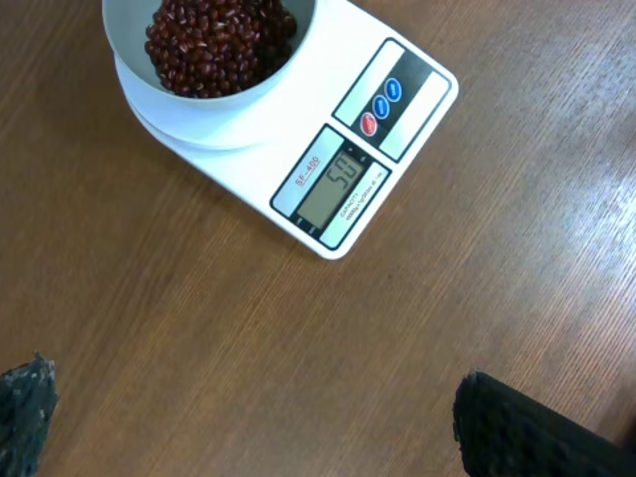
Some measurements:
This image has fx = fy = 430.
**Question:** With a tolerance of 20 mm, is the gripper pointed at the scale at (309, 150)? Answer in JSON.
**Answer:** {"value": false}

